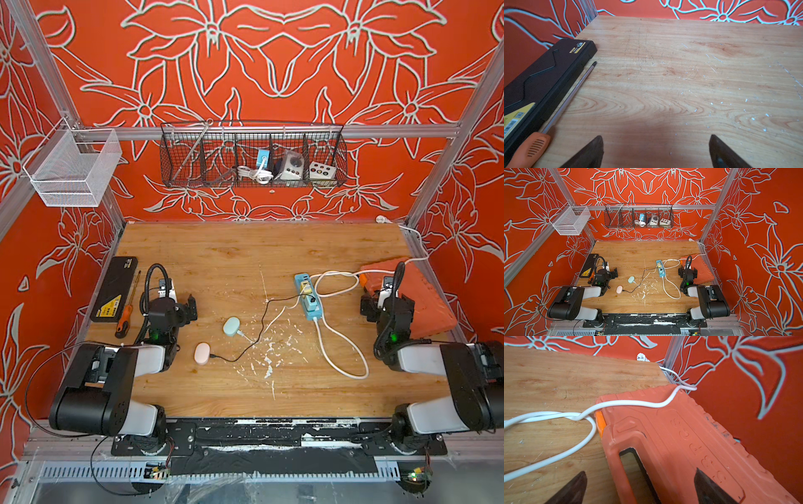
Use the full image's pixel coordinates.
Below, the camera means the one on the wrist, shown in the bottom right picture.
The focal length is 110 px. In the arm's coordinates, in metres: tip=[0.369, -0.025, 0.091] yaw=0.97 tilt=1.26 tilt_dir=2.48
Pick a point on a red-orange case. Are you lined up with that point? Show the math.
Red-orange case: at (683, 437)
Going straight down, the gripper lands at: (634, 488)
Gap right in the picture: about 0.067 m
Gap up in the picture: about 0.063 m
Picture right, in the arm's axes = (cos(yaw), sin(yaw)) = (cos(0.97), sin(0.97)) = (0.565, 0.825)
Picture up, in the arm's axes = (-sin(yaw), cos(yaw)) = (-0.825, 0.565)
Move = gap right * picture right + gap up * picture up = 0.067 * (0.565, 0.825) + 0.063 * (-0.825, 0.565) = (-0.014, 0.091) m
Target = tip + move = (0.369, -0.025) + (-0.014, 0.091) = (0.355, 0.066) m
Distance to move = sqrt((-0.014)^2 + 0.091^2) = 0.092 m
Lined up (within 0.02 m)? 0.092 >= 0.02, so no
